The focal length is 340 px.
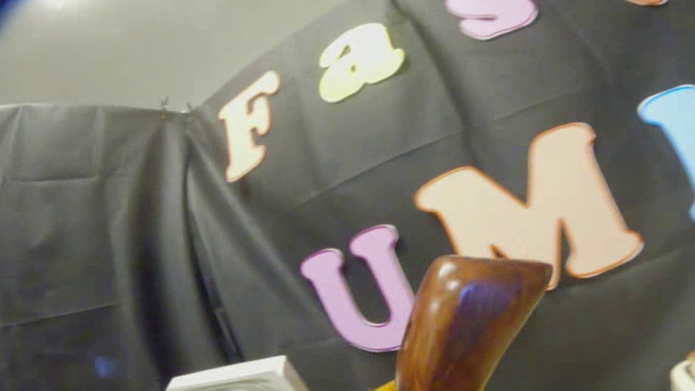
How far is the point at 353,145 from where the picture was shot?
0.782 meters

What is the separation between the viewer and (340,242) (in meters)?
0.747

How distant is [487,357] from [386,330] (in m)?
0.656

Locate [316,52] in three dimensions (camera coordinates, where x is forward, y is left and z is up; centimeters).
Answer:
(92.2, 11.4, 48.8)

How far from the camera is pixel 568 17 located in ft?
1.880

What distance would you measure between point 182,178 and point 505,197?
0.970 m

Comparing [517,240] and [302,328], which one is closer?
[517,240]

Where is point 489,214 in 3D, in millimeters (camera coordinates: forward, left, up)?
(583, -265, -37)

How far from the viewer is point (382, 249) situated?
0.686m

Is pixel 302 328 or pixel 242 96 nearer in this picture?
pixel 302 328

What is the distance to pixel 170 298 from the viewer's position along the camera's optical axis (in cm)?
78.4

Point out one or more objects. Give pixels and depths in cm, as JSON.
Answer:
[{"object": "spoon", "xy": [459, 352], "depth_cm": 6.1}]

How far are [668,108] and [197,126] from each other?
1.411 meters

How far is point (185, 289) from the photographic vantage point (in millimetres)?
824

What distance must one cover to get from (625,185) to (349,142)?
0.609 m

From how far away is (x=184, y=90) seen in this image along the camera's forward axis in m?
1.170

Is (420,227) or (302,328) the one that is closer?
(420,227)

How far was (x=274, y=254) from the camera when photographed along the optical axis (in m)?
0.847
